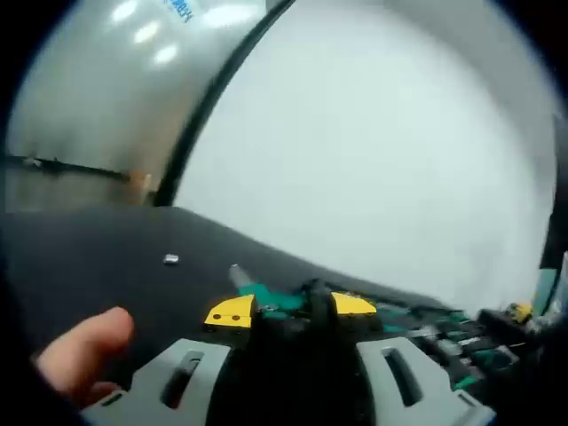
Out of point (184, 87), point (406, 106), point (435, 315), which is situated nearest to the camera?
point (435, 315)

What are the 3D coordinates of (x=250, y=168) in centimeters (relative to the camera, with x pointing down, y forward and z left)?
(-14.7, 60.3, 12.5)

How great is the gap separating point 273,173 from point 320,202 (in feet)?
0.59

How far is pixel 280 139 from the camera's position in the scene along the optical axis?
23.51 inches

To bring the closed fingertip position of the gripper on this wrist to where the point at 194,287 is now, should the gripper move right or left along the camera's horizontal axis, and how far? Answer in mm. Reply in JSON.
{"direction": "left", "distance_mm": 121}

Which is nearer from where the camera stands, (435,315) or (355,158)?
(435,315)

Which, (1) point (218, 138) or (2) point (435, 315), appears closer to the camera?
(2) point (435, 315)

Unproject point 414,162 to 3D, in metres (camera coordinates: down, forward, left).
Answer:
(-0.192, 0.590, -0.487)

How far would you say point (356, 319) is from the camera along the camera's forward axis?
7.4 centimetres

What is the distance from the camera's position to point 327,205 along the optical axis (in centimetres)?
60.7

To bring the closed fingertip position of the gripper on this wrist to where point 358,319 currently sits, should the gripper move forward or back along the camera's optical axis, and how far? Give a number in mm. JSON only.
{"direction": "back", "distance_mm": 51}

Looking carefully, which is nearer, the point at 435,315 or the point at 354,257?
the point at 435,315

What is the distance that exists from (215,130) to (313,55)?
510 mm

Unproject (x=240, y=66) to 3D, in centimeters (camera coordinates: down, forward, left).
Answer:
(-60.0, 58.1, 19.5)

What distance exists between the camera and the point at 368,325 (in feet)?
0.22

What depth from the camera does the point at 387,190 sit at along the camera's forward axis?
600 millimetres

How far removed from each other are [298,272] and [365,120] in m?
0.56

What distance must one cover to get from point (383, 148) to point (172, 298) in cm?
71.6

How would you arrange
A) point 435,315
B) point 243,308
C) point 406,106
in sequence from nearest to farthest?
point 243,308
point 435,315
point 406,106

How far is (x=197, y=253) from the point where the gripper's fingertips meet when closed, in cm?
25.4

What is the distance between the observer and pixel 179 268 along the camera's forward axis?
0.24 metres

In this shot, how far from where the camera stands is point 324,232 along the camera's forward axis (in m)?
0.61

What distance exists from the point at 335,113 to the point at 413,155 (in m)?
0.34

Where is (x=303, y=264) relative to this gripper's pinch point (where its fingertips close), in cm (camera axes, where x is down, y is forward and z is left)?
(10.2, 41.3, -4.5)

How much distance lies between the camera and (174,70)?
34.7cm

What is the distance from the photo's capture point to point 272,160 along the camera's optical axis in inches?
23.67

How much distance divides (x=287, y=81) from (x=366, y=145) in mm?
380
